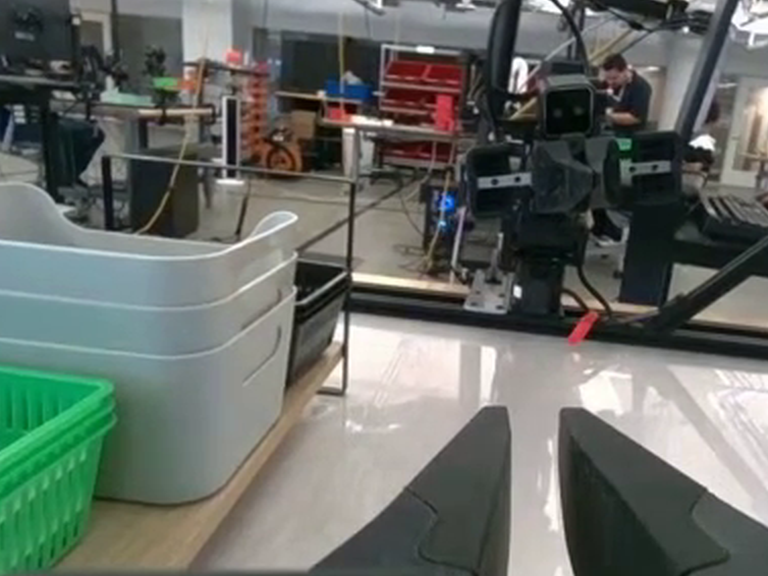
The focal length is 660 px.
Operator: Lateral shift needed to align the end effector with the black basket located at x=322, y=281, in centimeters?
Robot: left by 12.8 centimeters
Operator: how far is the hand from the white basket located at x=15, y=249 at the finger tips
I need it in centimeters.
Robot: 28.6 centimeters
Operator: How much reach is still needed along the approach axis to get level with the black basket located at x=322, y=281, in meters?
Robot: 0.385 meters
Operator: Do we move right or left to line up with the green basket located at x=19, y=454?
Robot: left
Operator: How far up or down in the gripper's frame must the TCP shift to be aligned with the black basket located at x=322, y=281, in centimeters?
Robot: down by 8.9 centimeters
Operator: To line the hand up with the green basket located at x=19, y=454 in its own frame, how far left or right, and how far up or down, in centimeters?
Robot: left by 17.5 centimeters, then down by 7.1 centimeters
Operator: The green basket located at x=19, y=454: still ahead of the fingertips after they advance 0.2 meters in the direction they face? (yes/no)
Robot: no
